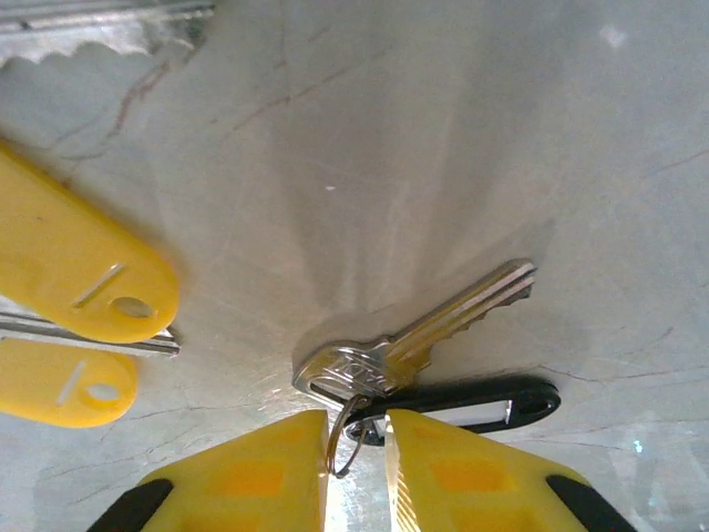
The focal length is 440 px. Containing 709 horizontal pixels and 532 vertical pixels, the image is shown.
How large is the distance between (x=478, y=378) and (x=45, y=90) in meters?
0.087

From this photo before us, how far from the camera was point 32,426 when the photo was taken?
106 mm

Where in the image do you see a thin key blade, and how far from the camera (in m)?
(144, 347), 0.081 m

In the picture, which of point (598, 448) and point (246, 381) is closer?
point (246, 381)

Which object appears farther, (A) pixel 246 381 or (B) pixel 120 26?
(A) pixel 246 381

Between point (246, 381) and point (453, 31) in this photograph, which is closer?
point (453, 31)

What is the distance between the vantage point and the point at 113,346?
78 millimetres

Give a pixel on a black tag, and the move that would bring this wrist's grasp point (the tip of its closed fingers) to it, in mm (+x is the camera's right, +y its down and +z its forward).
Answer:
(472, 402), offset (25, -6, 1)

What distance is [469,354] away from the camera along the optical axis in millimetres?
86

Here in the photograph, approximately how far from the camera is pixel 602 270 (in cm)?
7.0

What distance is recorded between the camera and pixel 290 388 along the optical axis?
0.095m

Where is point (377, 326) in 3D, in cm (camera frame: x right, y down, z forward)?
(0.5, 1.1, 8.0)

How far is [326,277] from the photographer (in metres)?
0.070

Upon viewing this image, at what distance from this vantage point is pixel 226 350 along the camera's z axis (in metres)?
0.084

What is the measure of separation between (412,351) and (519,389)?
0.089 feet

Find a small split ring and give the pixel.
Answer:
(339, 426)

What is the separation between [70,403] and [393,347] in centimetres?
6.4

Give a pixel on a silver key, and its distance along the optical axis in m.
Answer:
(414, 338), 0.081 m

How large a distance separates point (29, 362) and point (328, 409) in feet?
0.197

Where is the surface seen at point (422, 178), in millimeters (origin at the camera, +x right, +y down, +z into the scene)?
(10, -12, 57)

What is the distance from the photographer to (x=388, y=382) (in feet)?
0.299
